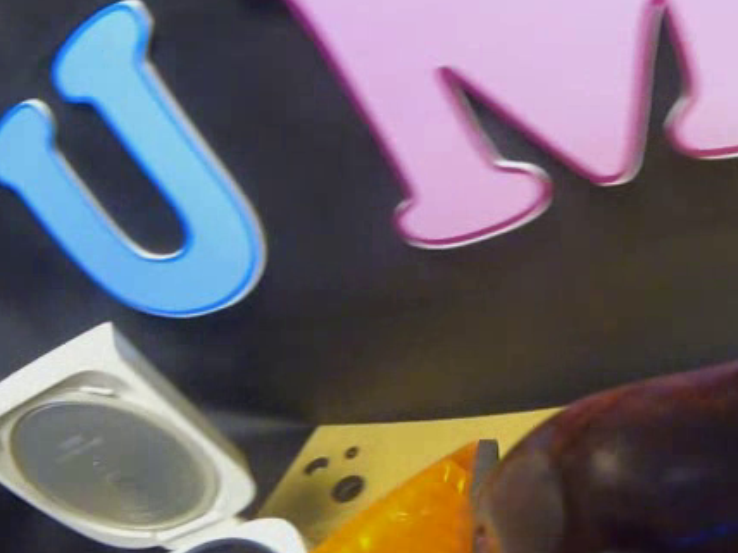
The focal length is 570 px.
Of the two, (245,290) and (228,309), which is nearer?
(245,290)

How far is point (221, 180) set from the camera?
418 millimetres

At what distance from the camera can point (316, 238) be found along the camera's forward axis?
0.449 m

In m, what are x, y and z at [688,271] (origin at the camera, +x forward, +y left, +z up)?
(0.392, -0.254, -0.001)

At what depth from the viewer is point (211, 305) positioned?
53.4 cm

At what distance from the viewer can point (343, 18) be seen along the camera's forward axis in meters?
0.298

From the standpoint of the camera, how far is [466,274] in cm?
44.5

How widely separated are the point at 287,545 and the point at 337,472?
31.9cm

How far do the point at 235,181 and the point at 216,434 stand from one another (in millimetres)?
239

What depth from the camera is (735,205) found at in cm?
33.1

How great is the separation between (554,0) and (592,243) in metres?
0.210

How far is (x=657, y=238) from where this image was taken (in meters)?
0.373

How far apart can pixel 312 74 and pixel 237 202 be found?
139 millimetres

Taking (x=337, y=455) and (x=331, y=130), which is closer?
(x=331, y=130)

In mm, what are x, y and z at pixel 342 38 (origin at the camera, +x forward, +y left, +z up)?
(308, 23, 160)

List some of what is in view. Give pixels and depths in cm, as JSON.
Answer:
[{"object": "rice cooker", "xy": [111, 452], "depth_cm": 43.4}]

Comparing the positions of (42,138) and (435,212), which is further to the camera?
(42,138)

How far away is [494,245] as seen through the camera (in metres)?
0.409
